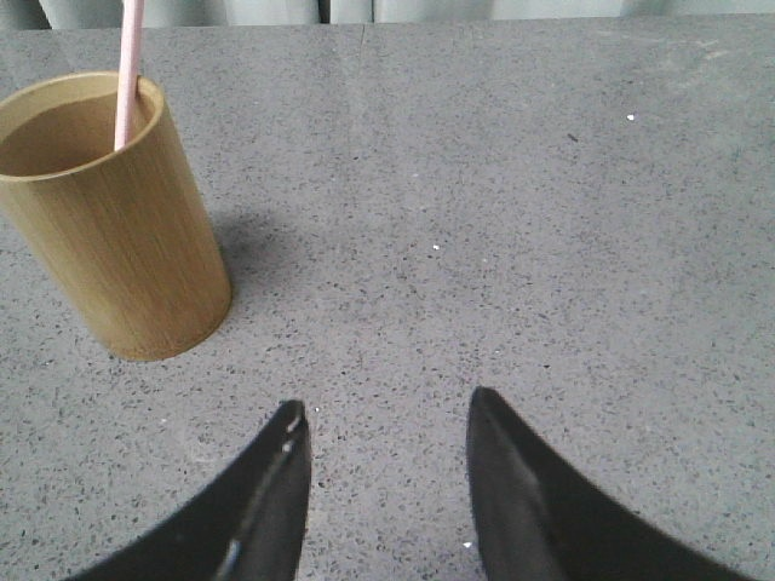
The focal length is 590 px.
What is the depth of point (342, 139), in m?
0.457
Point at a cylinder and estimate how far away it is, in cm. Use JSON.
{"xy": [112, 218], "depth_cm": 25.0}
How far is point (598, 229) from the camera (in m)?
0.381
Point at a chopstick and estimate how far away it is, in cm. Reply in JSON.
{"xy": [128, 67], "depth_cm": 27.2}
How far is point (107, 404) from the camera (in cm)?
31.0
